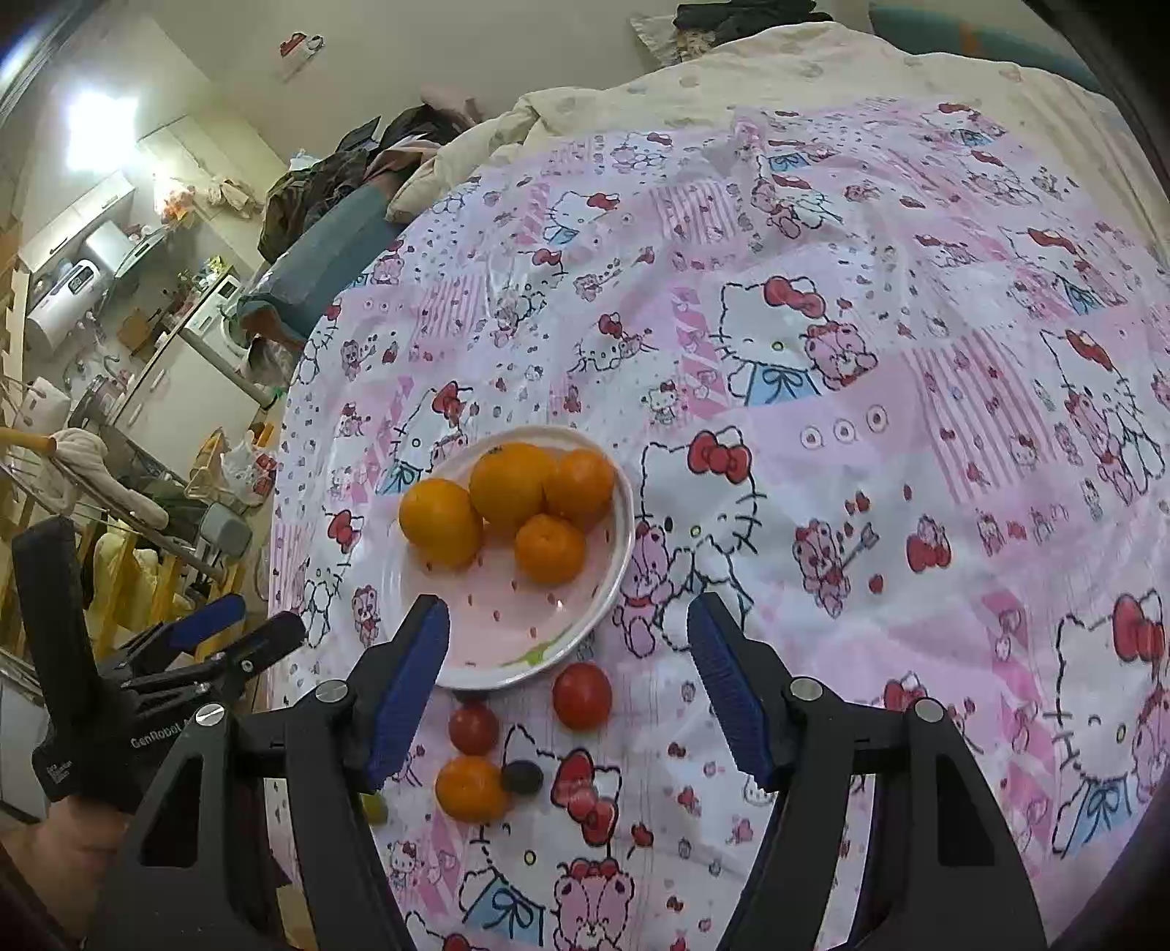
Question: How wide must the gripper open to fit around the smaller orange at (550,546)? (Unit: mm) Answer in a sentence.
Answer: The span of the smaller orange at (550,546) from edge to edge is 45 mm.

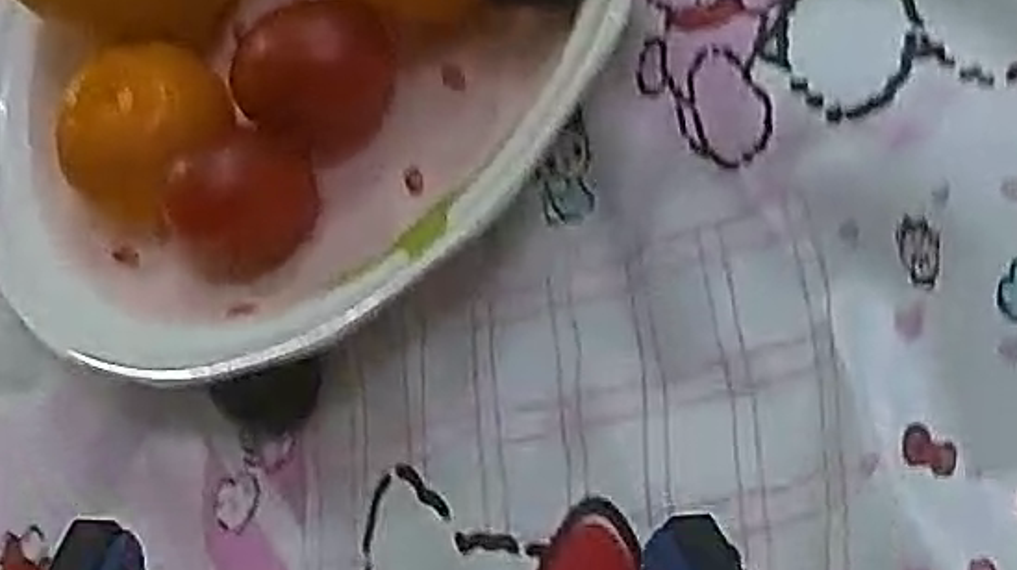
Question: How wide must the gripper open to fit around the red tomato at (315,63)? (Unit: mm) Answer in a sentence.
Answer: The span of the red tomato at (315,63) from edge to edge is 36 mm.

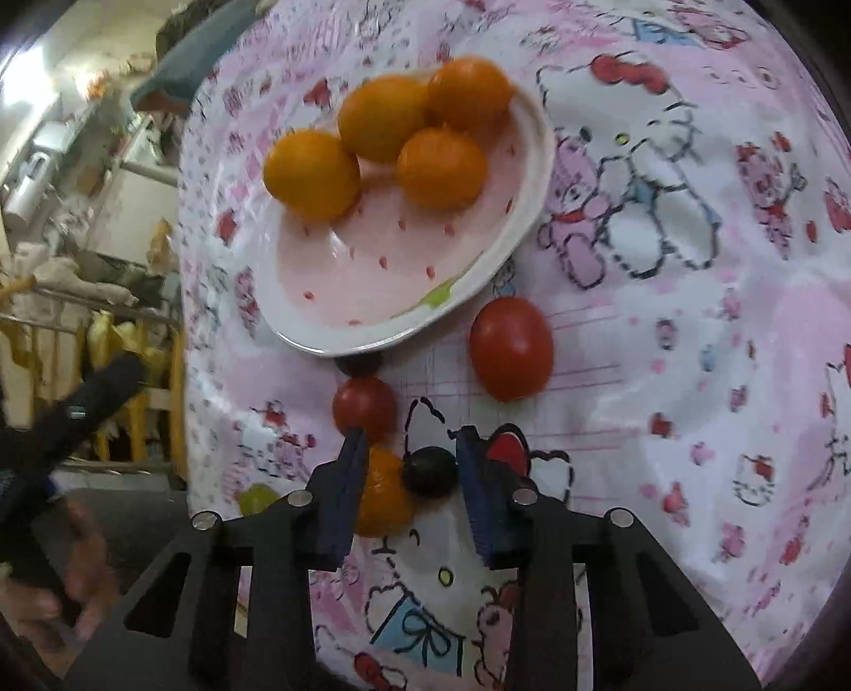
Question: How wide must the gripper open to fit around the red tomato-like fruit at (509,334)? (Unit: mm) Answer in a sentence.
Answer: The span of the red tomato-like fruit at (509,334) from edge to edge is 30 mm.

